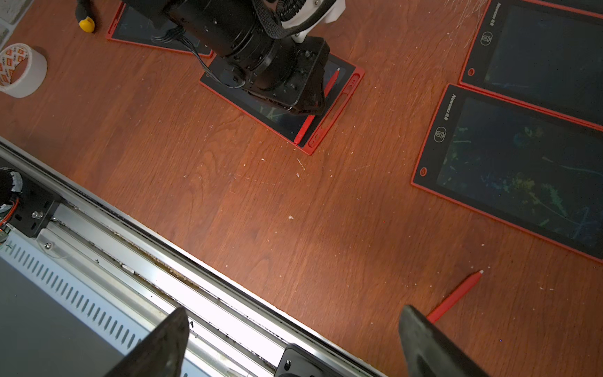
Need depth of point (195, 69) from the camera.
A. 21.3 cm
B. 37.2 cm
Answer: B.
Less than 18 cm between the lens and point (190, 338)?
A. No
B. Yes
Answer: A.
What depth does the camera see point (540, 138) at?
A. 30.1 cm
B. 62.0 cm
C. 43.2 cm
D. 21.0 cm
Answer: A.
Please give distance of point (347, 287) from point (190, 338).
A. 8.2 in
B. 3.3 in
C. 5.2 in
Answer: A.
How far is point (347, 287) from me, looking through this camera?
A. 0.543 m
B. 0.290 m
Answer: B.
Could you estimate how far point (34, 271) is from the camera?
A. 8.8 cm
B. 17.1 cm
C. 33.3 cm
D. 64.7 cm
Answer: C.
